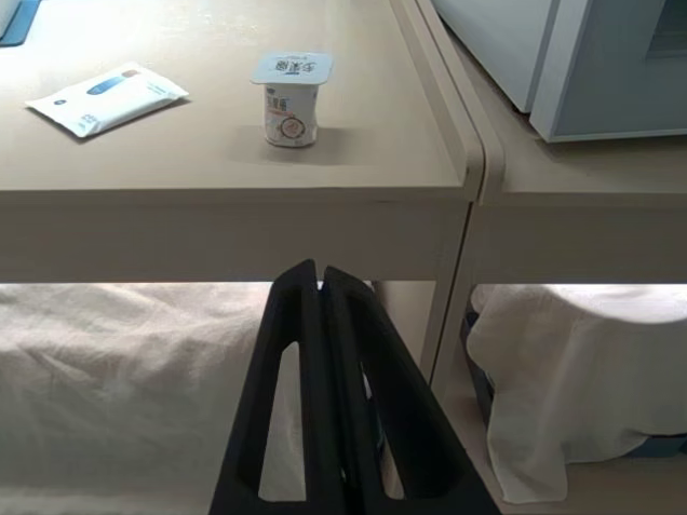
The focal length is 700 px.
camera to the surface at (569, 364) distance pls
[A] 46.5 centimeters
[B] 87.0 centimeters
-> [B]
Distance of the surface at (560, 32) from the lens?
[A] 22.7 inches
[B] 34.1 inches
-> [A]
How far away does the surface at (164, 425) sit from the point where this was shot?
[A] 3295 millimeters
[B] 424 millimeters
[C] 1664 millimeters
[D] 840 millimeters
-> [D]
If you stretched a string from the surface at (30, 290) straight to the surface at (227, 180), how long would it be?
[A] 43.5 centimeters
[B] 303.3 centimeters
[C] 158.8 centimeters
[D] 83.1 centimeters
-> [A]
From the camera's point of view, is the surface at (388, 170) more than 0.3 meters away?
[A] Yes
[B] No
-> [A]
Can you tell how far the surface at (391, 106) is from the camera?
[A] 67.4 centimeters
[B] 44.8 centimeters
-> [A]
